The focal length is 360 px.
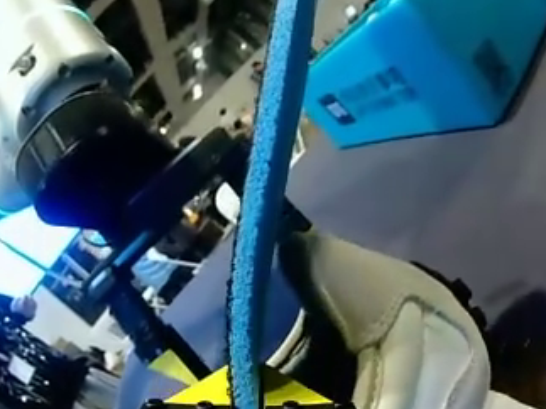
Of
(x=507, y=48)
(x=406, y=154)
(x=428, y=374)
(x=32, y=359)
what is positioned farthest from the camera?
(x=32, y=359)

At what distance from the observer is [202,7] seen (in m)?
6.754

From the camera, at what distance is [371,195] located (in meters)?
0.391

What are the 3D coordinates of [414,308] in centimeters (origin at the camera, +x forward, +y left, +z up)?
(9.9, -4.3, -3.1)

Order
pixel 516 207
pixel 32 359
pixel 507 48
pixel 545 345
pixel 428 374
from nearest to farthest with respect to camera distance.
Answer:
pixel 428 374
pixel 545 345
pixel 516 207
pixel 507 48
pixel 32 359

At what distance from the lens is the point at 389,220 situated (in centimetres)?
32.0

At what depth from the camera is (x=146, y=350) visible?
7.45 inches

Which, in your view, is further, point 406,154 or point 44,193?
point 406,154

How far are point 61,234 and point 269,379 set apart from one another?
1.865 metres

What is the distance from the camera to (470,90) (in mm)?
271

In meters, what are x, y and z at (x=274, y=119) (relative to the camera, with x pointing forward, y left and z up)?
(0.078, -0.001, 0.019)

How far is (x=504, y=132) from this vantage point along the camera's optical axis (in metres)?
0.260

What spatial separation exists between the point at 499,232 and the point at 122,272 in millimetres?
239

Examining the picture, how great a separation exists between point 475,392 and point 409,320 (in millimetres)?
37

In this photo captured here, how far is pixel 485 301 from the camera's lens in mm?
171

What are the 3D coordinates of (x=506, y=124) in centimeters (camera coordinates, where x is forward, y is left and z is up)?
(26.6, -21.0, 7.7)

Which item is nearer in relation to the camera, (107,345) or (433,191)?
(433,191)

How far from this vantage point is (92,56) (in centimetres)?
19.3

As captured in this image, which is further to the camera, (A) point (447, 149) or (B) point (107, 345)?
(B) point (107, 345)

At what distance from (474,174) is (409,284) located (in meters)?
0.207

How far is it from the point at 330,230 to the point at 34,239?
5.586ft

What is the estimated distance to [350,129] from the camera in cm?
52.0

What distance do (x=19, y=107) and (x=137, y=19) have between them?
7191 mm
